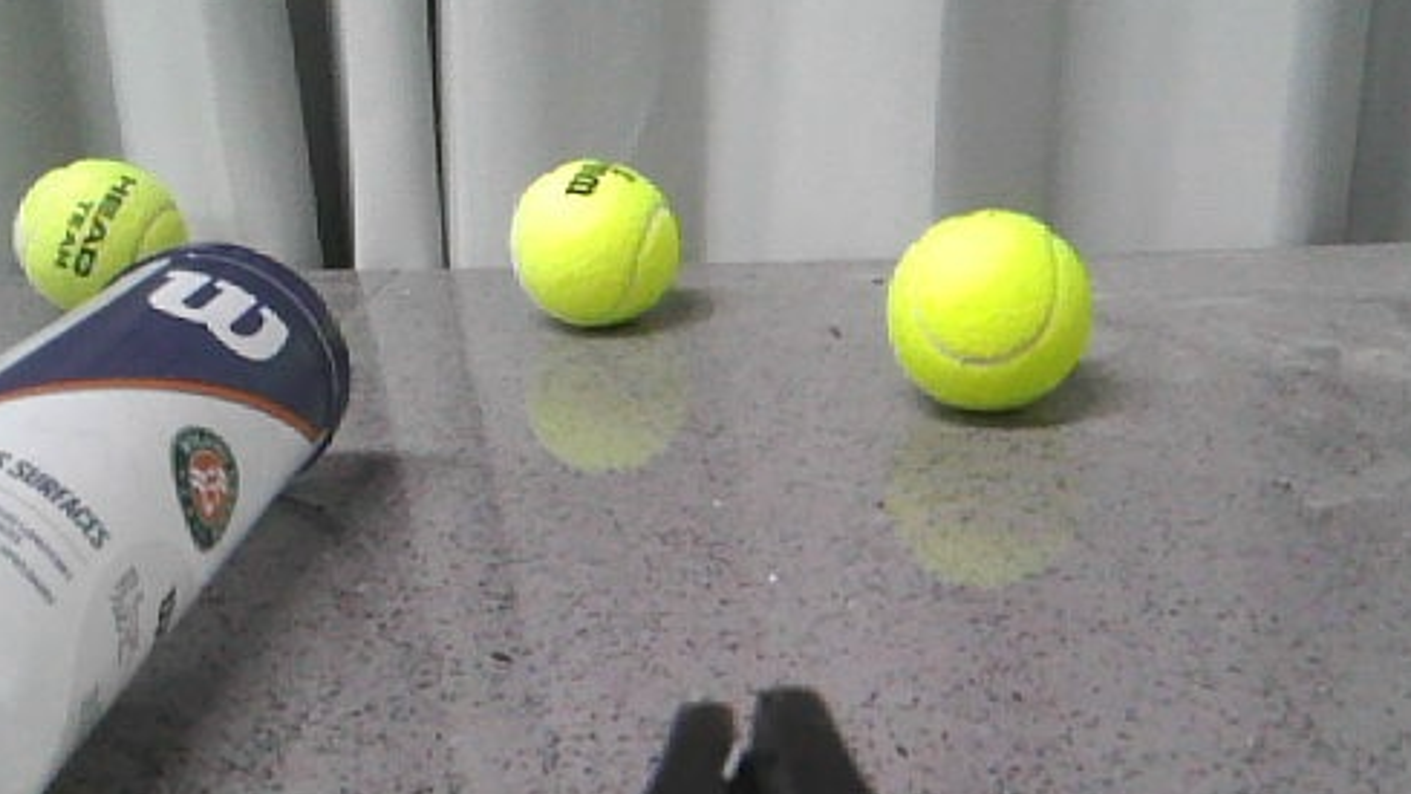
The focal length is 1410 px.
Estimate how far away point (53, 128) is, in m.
0.71
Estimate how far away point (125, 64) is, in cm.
66.7
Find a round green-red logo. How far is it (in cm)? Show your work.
Pixel: (209, 477)
Endpoints: (201, 429), (214, 544)
Size in pixels = √((214 − 201)² + (544 − 429)²) = 116 px
True size ≈ 2.8 cm
Distance from the camera = focal length × true size / size in pixels = 1410 × 2.8 / 116 = 34.0 cm
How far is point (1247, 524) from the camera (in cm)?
38.5
